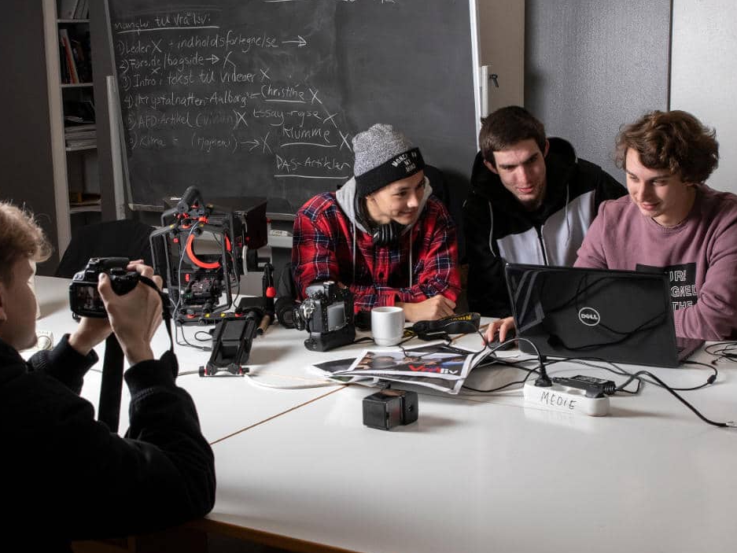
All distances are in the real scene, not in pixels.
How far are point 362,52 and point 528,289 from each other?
83.4 inches

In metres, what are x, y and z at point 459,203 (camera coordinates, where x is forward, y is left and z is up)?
(3.88, -0.39, 0.31)

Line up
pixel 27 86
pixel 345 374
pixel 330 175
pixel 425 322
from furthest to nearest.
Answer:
pixel 27 86 → pixel 330 175 → pixel 425 322 → pixel 345 374

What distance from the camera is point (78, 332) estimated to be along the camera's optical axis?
1.69 meters

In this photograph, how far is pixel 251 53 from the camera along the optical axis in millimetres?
4263

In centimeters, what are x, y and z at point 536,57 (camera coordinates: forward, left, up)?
(376, -69, 90)

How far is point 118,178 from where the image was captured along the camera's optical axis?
15.7ft

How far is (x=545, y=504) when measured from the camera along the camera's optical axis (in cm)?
141

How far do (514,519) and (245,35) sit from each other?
11.1ft

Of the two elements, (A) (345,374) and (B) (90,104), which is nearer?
(A) (345,374)

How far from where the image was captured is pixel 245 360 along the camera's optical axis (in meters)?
2.26

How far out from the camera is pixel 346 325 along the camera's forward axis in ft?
7.93

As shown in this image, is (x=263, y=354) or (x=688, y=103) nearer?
(x=263, y=354)

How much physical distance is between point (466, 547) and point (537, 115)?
2778 mm

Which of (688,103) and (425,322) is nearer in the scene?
(425,322)

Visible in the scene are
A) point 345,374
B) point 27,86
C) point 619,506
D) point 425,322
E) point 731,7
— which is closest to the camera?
point 619,506

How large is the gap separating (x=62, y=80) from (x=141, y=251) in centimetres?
198

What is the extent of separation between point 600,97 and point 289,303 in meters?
1.72

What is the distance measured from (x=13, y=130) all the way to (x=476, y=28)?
2.74 meters

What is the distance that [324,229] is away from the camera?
2906mm

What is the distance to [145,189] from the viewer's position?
15.6ft

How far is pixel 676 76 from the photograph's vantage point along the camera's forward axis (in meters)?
3.51

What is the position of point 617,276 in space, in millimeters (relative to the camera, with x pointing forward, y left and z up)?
(1999, -545, 0)
